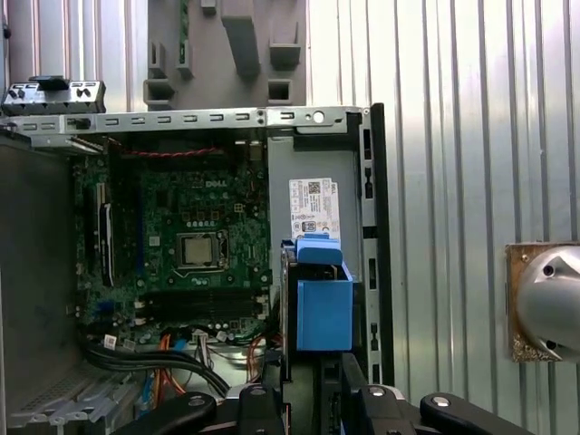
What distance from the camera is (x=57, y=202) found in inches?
16.51

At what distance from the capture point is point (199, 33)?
1.520 feet

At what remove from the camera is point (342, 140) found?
31.4 cm

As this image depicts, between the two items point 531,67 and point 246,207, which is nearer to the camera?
point 246,207

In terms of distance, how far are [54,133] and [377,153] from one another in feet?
0.893

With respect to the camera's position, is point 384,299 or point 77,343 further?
point 77,343

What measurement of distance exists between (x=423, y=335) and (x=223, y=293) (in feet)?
0.893

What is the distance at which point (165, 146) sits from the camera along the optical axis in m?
0.315

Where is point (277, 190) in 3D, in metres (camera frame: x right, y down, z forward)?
(-0.011, -0.027, 0.316)

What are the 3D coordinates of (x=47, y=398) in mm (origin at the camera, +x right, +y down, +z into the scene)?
(-242, 176, 353)

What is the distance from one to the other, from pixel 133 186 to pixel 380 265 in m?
0.305

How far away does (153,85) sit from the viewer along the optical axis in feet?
1.408

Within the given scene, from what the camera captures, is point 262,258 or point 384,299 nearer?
point 384,299

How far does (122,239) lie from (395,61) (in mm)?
415

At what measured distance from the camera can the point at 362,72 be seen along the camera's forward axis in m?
0.480

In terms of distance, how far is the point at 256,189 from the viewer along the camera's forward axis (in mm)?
454

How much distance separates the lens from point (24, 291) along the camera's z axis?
0.358 m

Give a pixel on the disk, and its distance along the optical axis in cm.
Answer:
(323, 309), 12.8 cm
